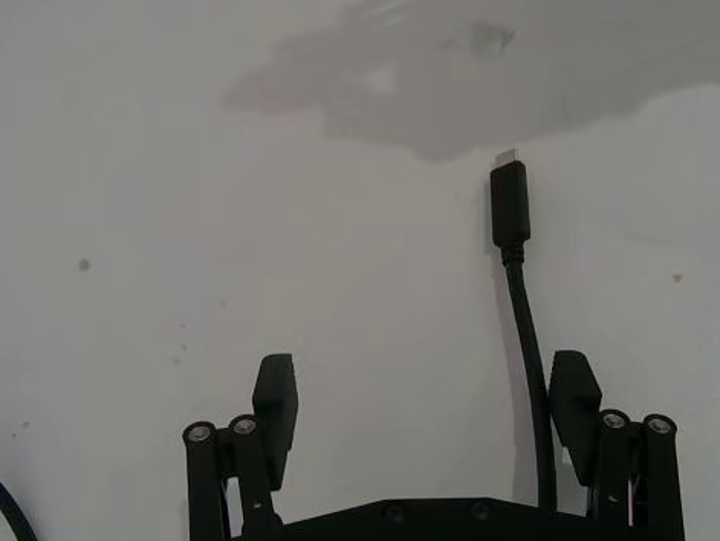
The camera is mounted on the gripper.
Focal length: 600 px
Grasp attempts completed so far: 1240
(1) Is point <468, 38> nearer to the camera than point <46, 86>, or the other way round?
Solution: Point <468, 38>
(2) For this image, determine the depth of point <90, 512>. (Unit: m)
Solution: 0.237 meters
(3) The white table @ <130, 179> closer than point <593, 213>?
Solution: No
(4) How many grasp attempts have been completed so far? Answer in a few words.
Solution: 1240 grasp attempts
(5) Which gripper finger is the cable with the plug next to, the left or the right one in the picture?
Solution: The right finger
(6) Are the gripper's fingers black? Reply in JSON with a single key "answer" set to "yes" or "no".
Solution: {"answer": "yes"}
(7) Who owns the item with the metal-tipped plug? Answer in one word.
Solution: Unknown
